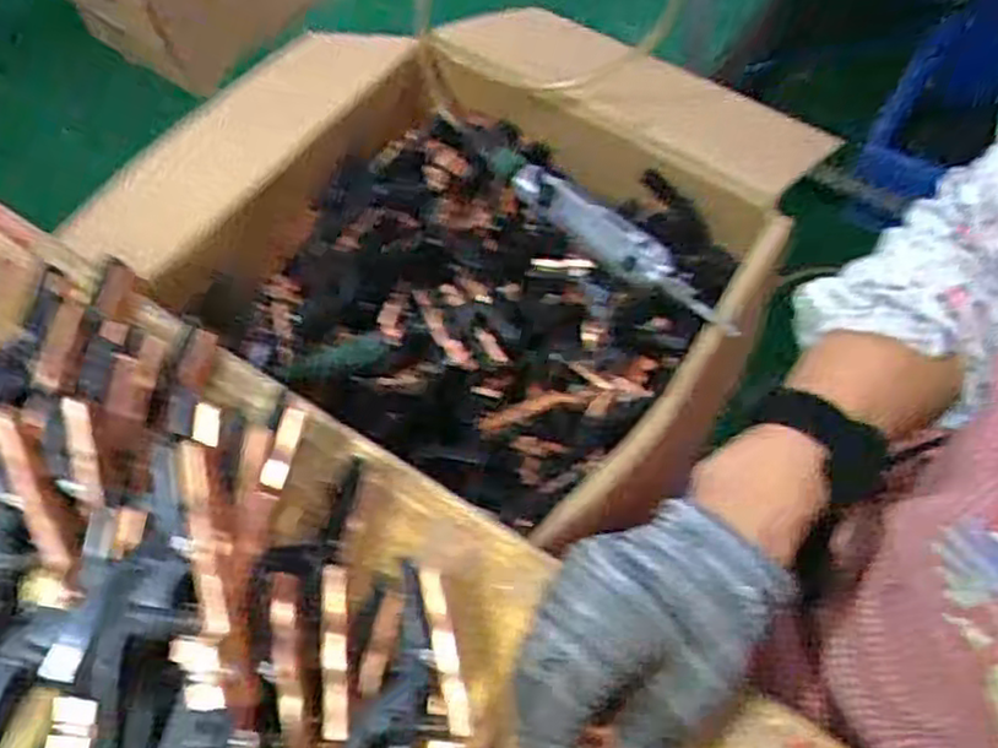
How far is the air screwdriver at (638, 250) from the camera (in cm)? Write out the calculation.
Opposite edges: (510, 179), (739, 332)
True size parallel to the image plane ≈ 20.5 cm
Size in pixels = √((739 - 510)² + (332 - 179)²) = 275 px
Focal length ≈ 860 px
Distance = focal length × true size / size in pixels = 860 × 20.5 / 275 = 64.1 cm
